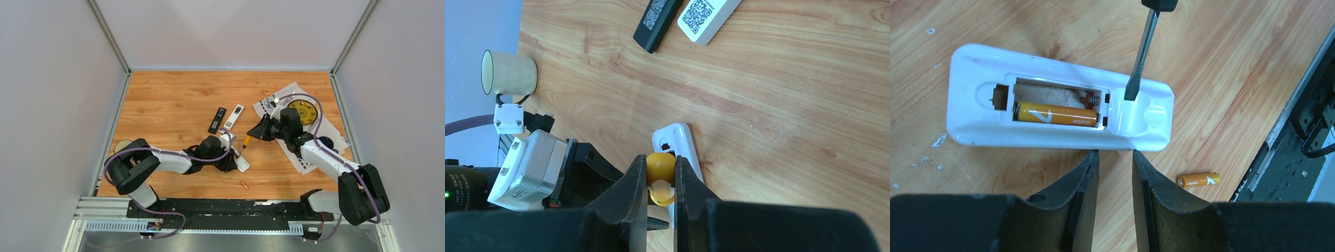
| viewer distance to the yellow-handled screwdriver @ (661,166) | 12.7 cm |
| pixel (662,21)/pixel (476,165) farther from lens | pixel (476,165) |
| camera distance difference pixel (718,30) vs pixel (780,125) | 3.8 cm |
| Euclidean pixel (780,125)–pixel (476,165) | 81.7 cm |
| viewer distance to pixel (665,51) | 30.1 cm |
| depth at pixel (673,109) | 29.3 cm |
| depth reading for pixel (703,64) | 26.5 cm |
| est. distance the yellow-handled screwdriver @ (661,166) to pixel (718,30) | 17.7 cm |
